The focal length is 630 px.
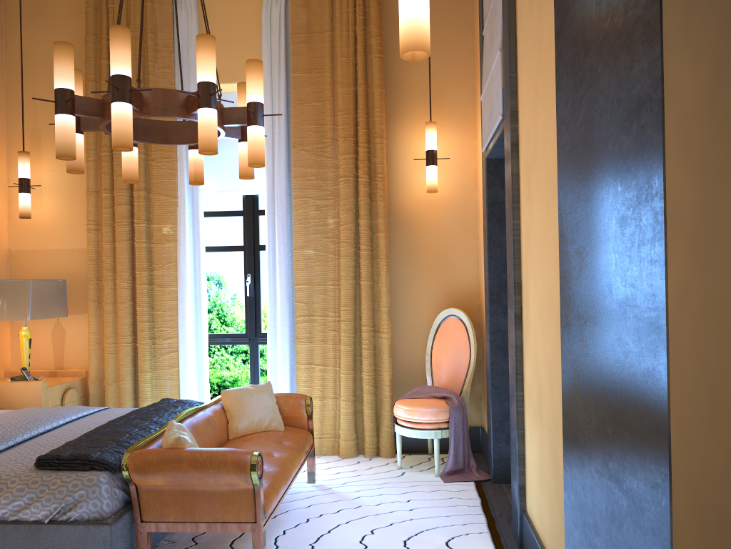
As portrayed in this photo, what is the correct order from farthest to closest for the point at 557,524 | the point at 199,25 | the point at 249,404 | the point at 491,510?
1. the point at 199,25
2. the point at 249,404
3. the point at 491,510
4. the point at 557,524

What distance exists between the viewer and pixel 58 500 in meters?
2.72

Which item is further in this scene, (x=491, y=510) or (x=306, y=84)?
(x=306, y=84)

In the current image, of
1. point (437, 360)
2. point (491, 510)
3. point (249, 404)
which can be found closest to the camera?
point (491, 510)

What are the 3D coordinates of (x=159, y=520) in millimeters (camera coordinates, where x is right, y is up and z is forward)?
(-927, -1047, 2847)

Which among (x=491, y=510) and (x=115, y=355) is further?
(x=115, y=355)

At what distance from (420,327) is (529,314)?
7.00ft

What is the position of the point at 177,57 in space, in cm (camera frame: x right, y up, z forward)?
(-151, 184, 507)

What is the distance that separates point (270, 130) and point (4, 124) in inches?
89.8

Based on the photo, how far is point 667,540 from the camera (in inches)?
31.8

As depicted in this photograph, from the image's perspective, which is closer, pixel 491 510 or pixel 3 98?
pixel 491 510

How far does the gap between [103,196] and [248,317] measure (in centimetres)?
150

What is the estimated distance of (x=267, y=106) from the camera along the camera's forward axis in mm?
5030

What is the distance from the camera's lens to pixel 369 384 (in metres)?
4.86

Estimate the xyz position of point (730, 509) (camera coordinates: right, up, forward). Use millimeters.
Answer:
(374, -226, 647)

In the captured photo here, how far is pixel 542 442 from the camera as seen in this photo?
107 inches

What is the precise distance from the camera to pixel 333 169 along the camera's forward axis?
4947 millimetres

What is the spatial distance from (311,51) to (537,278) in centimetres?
308

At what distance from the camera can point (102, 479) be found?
277 cm

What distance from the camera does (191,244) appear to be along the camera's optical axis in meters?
5.10

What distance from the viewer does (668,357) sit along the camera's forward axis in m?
0.80

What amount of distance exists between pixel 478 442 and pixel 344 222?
203cm

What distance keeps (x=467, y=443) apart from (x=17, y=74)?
15.4 ft
